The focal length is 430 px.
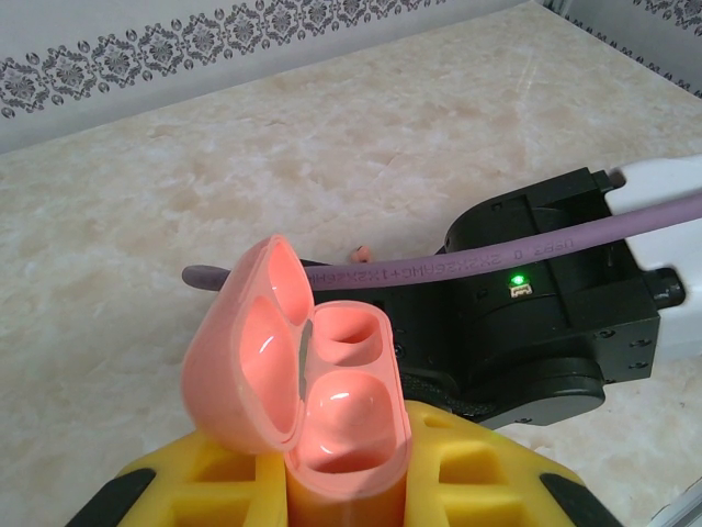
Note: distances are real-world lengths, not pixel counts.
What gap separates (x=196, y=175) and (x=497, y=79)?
480 mm

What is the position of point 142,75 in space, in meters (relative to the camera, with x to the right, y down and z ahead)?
(-0.282, -0.268, 0.597)

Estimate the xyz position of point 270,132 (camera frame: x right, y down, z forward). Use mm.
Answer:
(-101, -186, 597)

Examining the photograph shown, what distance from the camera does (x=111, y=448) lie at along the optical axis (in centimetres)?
36.0

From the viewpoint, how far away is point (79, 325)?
0.426 metres

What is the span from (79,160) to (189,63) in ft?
0.675

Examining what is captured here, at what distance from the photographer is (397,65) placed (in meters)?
0.695

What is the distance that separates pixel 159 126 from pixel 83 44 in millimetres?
126

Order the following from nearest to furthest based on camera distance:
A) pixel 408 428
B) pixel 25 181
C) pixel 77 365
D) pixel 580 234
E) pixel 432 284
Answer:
pixel 408 428, pixel 580 234, pixel 432 284, pixel 77 365, pixel 25 181

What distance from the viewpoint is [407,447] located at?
69mm

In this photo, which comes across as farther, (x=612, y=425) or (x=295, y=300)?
(x=612, y=425)

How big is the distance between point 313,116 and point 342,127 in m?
0.049

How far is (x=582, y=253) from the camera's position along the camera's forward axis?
148 mm

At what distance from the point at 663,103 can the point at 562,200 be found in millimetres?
659

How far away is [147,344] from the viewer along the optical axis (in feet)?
1.361

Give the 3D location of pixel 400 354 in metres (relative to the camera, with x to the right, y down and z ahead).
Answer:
(0.023, 0.035, 0.176)

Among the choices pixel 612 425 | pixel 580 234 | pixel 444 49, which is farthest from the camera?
pixel 444 49

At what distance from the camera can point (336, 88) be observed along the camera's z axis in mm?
657

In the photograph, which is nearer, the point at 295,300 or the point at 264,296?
the point at 264,296

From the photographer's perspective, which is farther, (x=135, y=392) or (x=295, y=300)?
(x=135, y=392)

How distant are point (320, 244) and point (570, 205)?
341 mm

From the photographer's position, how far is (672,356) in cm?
15.4

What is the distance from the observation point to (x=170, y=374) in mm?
397
